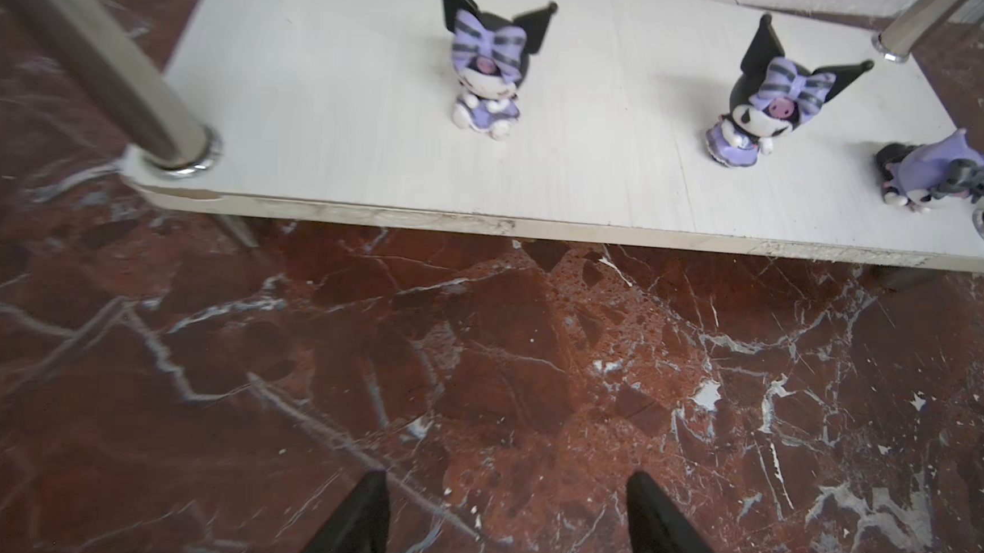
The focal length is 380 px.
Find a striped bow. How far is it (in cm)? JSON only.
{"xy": [497, 46], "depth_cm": 16.1}
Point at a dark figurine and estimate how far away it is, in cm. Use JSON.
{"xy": [936, 174], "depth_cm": 21.0}
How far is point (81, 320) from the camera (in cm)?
19.6
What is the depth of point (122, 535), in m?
0.17
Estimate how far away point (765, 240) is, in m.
0.21
